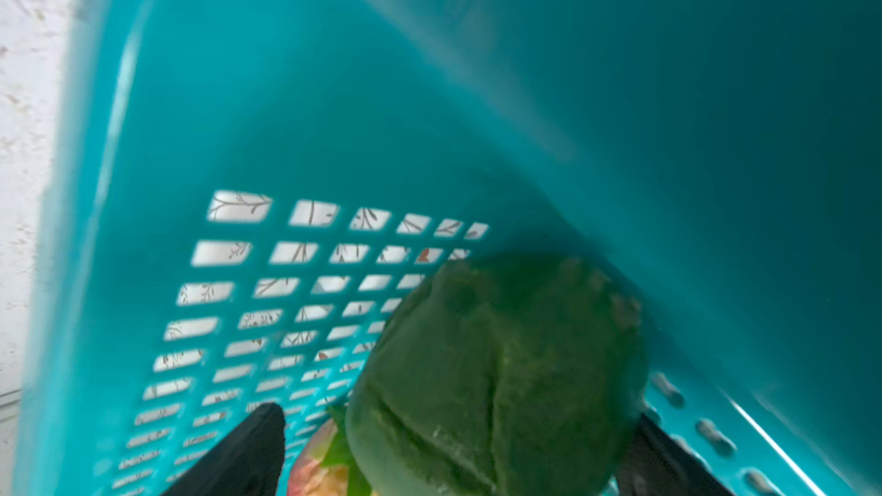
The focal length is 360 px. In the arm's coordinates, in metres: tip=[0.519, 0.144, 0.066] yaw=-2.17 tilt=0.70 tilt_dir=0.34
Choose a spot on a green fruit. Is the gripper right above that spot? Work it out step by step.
Green fruit: at (497, 403)
Going straight down, the gripper lands at: (445, 425)
Error right in the image ~ 0.019 m
Error up in the image ~ 0.017 m
Image right, in the arm's axes = (cos(yaw), sin(yaw)) = (cos(-2.17), sin(-2.17)) = (-0.564, -0.826)
Image up, in the arm's axes = (-sin(yaw), cos(yaw)) = (0.826, -0.564)
Move = error right * image right + error up * image up = 0.019 * (-0.564, -0.826) + 0.017 * (0.826, -0.564) = (0.003, -0.025) m
New position = tip + move = (0.519, 0.144) + (0.003, -0.025) = (0.522, 0.119) m
Distance to move = sqrt(0.003**2 + (-0.025)**2) = 0.025 m
Lined up (within 0.02 m)? 0.025 >= 0.02, so no
